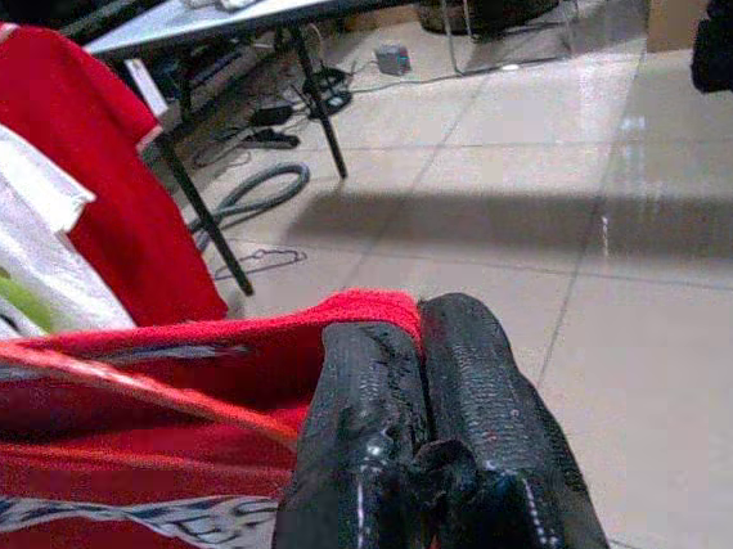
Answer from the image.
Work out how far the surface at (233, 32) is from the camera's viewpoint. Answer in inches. 32.0
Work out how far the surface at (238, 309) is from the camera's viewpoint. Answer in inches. 54.7
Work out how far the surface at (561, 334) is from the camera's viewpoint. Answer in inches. 40.5
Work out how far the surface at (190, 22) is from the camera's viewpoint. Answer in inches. 35.1
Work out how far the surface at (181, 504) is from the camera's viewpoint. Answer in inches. 6.9
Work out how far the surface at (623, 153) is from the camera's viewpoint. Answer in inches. 53.4
